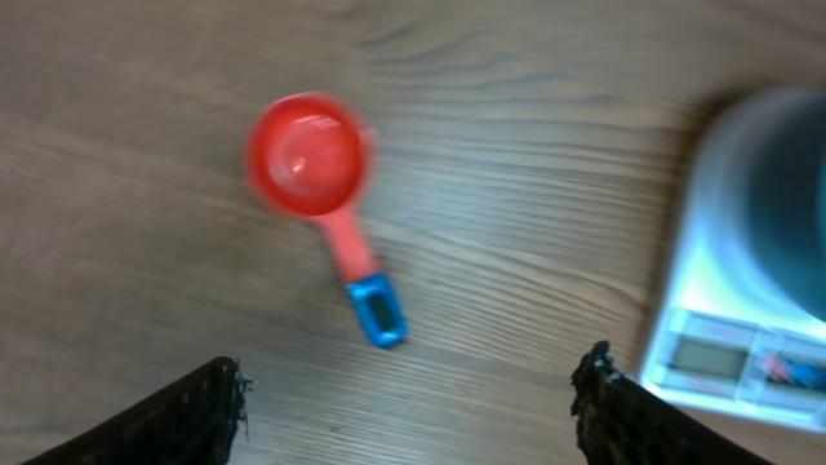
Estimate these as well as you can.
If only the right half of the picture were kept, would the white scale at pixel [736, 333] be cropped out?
No
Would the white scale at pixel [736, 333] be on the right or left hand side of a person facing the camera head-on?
Left
